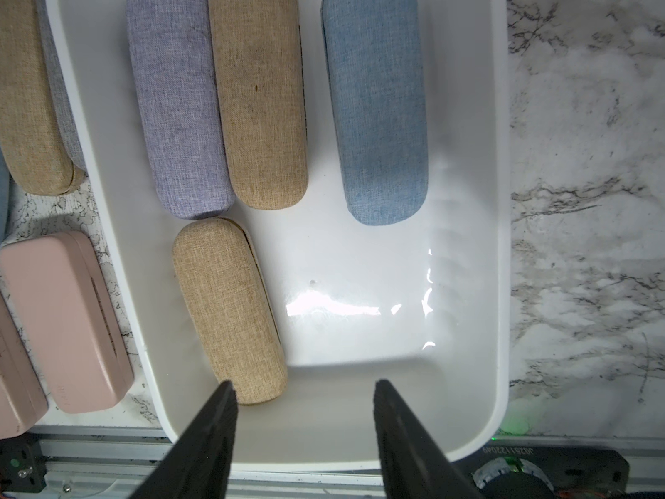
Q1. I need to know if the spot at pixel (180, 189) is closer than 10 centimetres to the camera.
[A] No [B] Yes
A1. A

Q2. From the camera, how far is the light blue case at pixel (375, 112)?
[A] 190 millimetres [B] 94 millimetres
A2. A

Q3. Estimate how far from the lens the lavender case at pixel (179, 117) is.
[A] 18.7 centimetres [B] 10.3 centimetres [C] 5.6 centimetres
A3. A

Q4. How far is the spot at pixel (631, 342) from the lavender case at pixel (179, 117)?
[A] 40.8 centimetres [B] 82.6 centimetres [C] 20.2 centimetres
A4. A

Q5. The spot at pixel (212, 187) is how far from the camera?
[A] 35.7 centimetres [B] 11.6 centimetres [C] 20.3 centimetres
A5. C

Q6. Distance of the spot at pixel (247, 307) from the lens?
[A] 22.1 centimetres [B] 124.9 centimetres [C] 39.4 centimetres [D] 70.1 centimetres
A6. A

